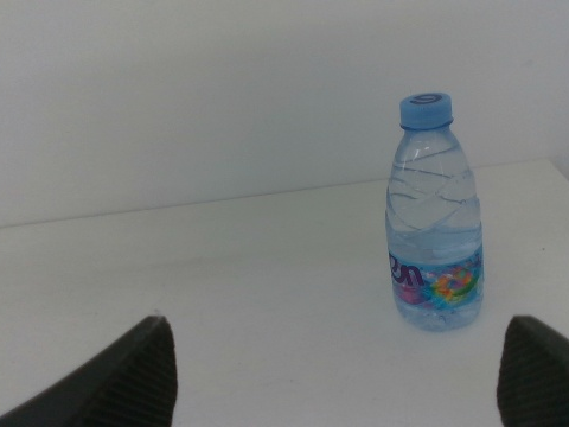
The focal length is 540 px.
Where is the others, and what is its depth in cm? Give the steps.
Location: (432, 225)
Edge pixels: (427, 93), (438, 329)
Size in pixels = sqrt((438 - 427)^2 + (329 - 93)^2) = 236 px
True size ≈ 16.0 cm
Depth = focal length * true size / size in pixels = 540 * 16.0 / 236 = 36.6 cm
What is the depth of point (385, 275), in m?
0.454
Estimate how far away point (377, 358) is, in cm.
36.7
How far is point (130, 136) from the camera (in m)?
0.624
